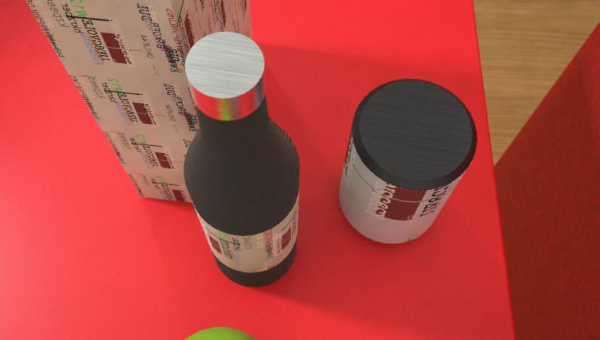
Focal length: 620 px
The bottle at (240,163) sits 0.277 metres from the camera.
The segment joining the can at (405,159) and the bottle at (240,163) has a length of 0.115 metres.
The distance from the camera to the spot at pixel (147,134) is 0.359 metres.
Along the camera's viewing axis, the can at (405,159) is 0.353 metres out.
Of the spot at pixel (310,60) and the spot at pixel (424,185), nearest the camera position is the spot at pixel (424,185).
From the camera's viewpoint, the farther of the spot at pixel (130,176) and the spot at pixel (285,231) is the spot at pixel (130,176).
